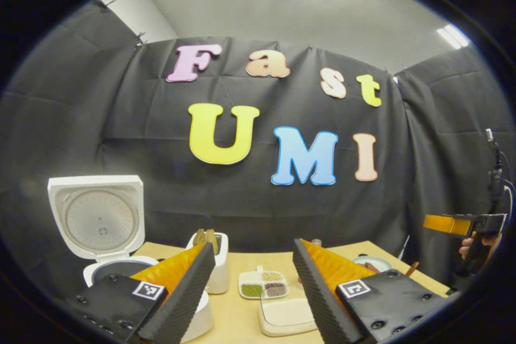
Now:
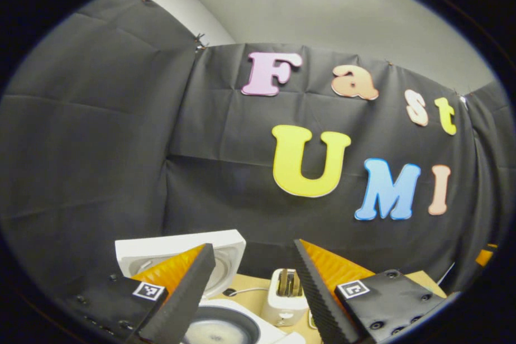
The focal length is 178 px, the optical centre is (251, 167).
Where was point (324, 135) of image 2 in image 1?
[234, 109]
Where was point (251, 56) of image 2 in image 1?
[179, 49]
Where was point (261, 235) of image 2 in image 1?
[184, 205]
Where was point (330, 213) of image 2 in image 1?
[247, 179]
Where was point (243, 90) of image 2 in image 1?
[168, 78]
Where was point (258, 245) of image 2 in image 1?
[184, 216]
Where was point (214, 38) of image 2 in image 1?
[156, 36]
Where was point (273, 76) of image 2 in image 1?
[195, 64]
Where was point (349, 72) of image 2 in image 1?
[265, 56]
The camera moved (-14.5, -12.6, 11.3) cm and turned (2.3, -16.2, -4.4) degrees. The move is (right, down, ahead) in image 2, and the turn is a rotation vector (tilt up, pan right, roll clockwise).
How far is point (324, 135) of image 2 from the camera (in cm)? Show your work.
Match in image 1: (234, 109)
Lens distortion: too large to triangulate
Depth ≈ 73.5 cm
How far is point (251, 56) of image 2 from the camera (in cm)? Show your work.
Match in image 1: (179, 49)
Lens distortion: too large to triangulate
Depth ≈ 81.1 cm
